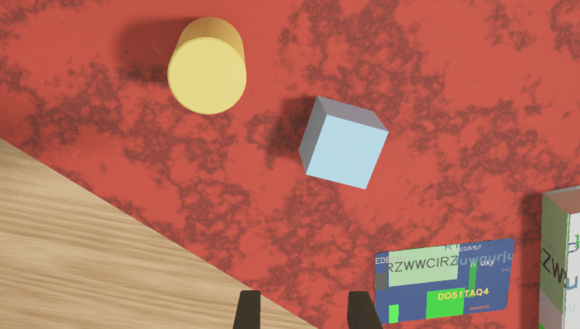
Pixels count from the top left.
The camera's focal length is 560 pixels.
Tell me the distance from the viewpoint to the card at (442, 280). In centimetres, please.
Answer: 34.5 centimetres.
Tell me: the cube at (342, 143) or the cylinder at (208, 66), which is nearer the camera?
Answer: The cylinder.
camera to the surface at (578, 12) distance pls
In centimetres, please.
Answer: 28.7 centimetres.
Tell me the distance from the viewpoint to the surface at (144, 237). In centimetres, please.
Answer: 31.4 centimetres.
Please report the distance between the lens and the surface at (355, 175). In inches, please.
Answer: 10.9 inches.
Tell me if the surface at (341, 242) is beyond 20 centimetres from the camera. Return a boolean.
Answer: True
